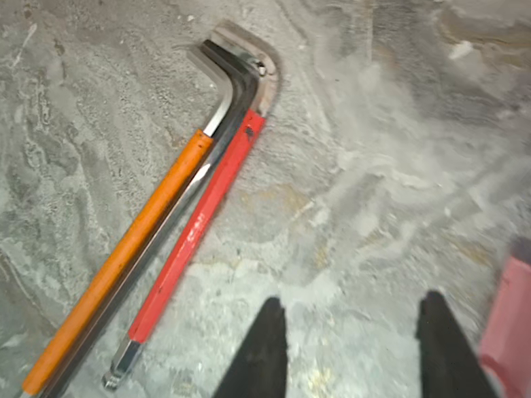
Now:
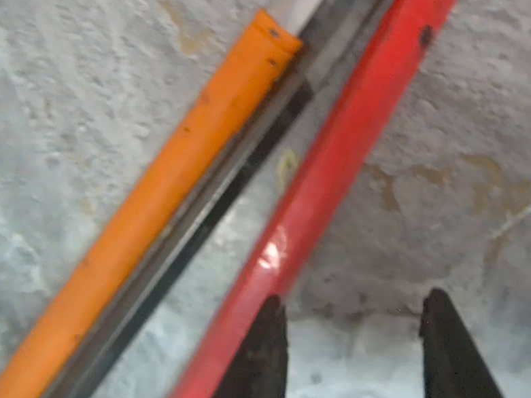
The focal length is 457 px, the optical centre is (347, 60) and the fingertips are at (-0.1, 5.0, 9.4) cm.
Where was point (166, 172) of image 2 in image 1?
[159, 195]
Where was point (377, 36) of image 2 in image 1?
[238, 134]
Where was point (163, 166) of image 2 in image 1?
[158, 193]
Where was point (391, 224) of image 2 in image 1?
[250, 216]
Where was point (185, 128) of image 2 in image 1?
[168, 175]
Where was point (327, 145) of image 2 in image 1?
[218, 179]
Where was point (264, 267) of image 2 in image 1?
[193, 231]
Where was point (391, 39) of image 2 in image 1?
[243, 135]
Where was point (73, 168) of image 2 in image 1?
[127, 197]
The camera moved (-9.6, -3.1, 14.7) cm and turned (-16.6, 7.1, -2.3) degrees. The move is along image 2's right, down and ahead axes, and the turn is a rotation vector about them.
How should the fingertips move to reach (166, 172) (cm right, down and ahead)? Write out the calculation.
In image 1: (159, 195)
Lens distortion: small, but non-square pixels can throw off triangulation
Depth ≈ 9.7 cm
Right of the camera ≈ -3.8 cm
Down from the camera ≈ 2.2 cm
From the fingertips = (right, down, depth) - fingertips = (-3.8, 2.2, 9.7) - (-0.1, 5.0, 9.4) = (-3.7, -2.8, 0.3) cm
Between the fingers? no
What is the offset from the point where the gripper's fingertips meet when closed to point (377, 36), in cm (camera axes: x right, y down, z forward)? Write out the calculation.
In image 1: (238, 134)
Lens distortion: small
With the camera's turn undone = (238, 134) rotated by (16.6, -7.1, 2.3) degrees = (176, -5)
Shift in x = 176 - 377 = -201 px
Pixels from centre = 176 - 347 = -171 px
Depth = (focal length * move right - pixels from centre * move ahead) / shift = (457 * (-9.6) - (-171) * 14.7) / (-201) = (-4387.2 - (-2513.7)) / (-201) = -1873.5 / (-201) = 9.3 cm
Right of the camera = (x - centre x) * depth / focal length = (377 - 347) * 9.3 / 457 = 0.6 cm
Down from the camera = (y - centre y) * depth / focal length = (36 - 60) * 9.3 / 457 = -0.5 cm
From the fingertips = (right, down, depth) - fingertips = (0.6, -0.5, 9.3) - (-0.1, 5.0, 9.4) = (0.7, -5.5, -0.1) cm
Between the fingers? no
